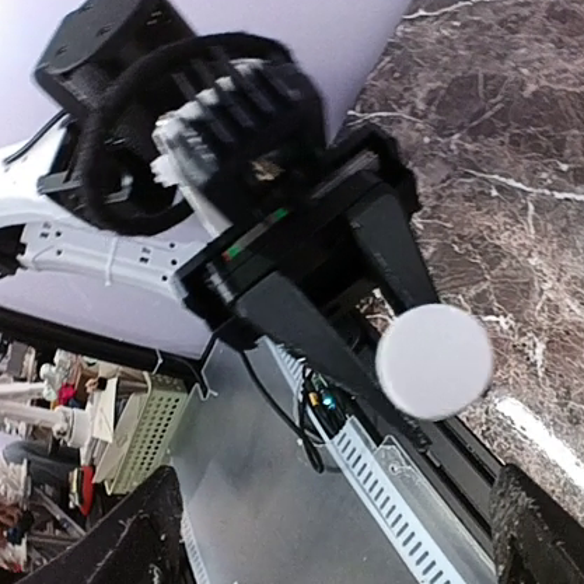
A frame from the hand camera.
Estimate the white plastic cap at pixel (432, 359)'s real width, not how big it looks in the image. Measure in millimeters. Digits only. 23
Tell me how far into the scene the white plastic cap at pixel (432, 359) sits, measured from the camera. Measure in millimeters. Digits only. 92
